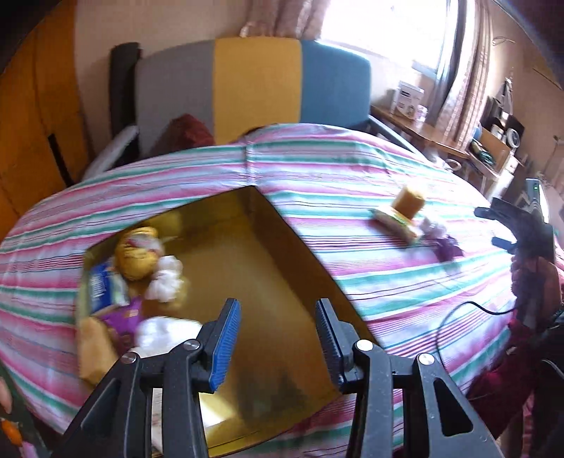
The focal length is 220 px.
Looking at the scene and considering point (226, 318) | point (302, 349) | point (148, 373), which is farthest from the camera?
point (302, 349)

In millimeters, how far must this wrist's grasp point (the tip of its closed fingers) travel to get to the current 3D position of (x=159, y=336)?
124

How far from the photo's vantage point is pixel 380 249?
316 mm

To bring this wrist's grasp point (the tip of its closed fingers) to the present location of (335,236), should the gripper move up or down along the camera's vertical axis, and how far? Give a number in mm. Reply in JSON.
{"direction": "up", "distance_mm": 49}

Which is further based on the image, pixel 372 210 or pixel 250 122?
pixel 250 122

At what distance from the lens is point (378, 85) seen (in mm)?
1009

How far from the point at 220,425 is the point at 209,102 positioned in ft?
3.35

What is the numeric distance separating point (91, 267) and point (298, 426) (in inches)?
12.77

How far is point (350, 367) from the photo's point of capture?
0.07 meters

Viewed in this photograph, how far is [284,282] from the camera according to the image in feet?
0.86

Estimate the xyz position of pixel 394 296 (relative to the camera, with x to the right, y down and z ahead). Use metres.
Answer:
(0.161, 0.069, 0.260)

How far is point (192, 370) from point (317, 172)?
1.460ft

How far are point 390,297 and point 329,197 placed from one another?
0.22m

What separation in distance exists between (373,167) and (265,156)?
0.27 m

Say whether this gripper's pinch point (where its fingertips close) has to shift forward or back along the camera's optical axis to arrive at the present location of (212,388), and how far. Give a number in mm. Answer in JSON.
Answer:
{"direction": "back", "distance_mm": 71}

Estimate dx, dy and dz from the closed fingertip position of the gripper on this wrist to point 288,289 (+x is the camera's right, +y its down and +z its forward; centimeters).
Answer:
(1.4, 1.7, 12.7)

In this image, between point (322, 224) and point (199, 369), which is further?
point (322, 224)

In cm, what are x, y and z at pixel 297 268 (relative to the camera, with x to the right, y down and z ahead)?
(2.5, 2.8, 26.9)

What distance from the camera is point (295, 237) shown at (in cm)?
24.7

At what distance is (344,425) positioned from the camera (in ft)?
0.51

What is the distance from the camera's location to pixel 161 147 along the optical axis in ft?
2.71

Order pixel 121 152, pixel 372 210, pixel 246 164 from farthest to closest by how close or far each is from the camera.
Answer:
pixel 121 152
pixel 246 164
pixel 372 210

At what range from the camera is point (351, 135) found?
0.48m

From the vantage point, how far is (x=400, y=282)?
27.8cm

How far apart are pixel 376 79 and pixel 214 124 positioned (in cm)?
108.0

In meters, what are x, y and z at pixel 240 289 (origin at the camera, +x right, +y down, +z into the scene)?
(-0.043, 0.052, 0.255)

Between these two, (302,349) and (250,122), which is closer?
(302,349)
